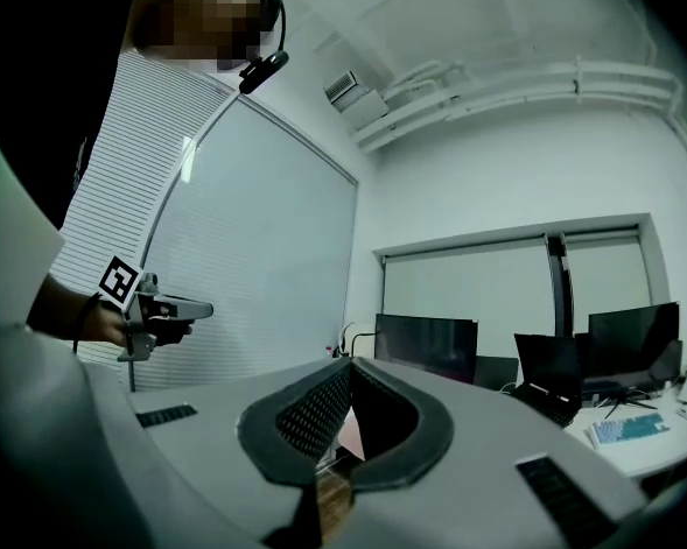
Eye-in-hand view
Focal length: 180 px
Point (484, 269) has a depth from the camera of 103 centimetres.
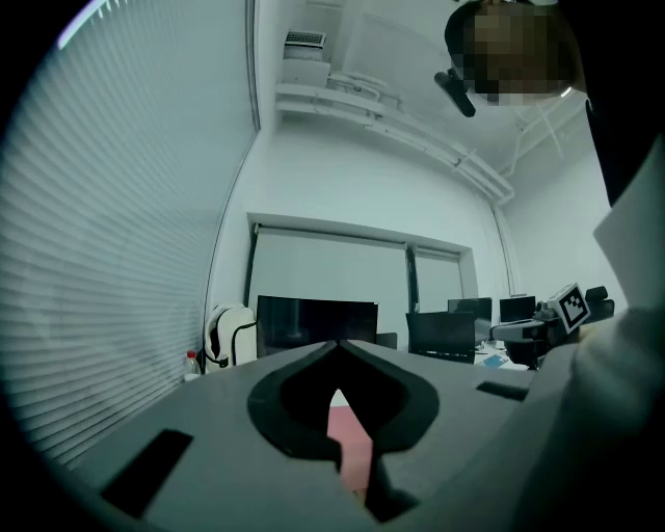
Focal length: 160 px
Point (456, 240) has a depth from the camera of 143 centimetres.
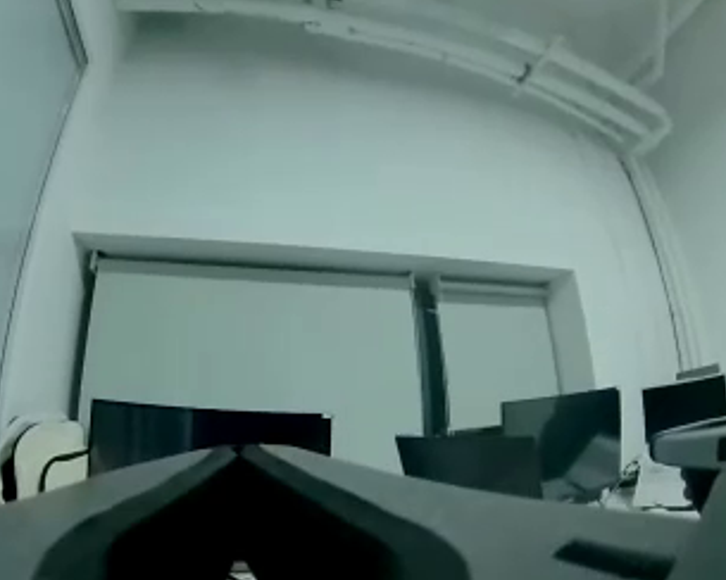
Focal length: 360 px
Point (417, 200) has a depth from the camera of 160 centimetres.
